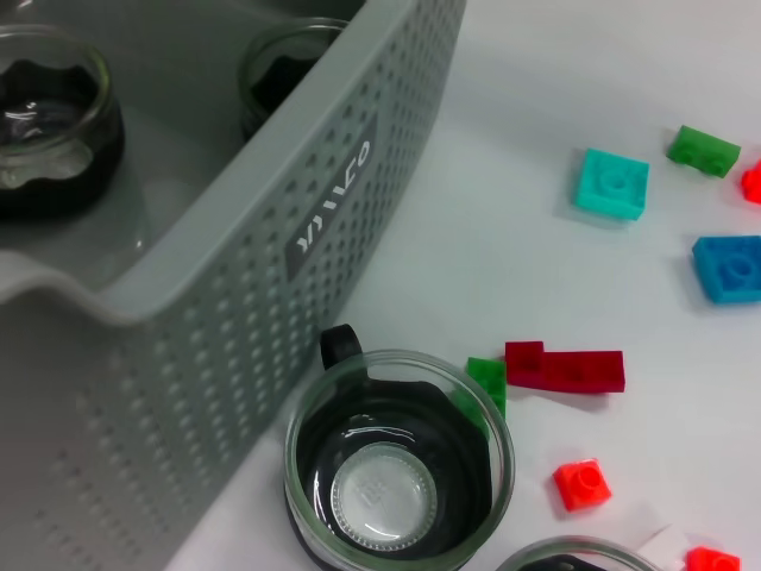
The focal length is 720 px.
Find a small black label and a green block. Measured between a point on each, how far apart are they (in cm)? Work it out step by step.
Small black label: pixel (345, 181), depth ≈ 22.1 cm
Green block: pixel (696, 149), depth ≈ 37.4 cm
Offset in the image plane ≈ 17.8 cm
Depth offset = 37.4 − 22.1 = 15.3 cm
Total distance = √(offset in the image plane² + depth offset²) = √(17.8² + 15.3²) = 23.5 cm
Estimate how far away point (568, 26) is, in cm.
43.6
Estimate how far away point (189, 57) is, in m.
0.39
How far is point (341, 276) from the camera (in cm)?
27.2
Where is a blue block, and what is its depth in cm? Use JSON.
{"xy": [728, 262], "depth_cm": 33.6}
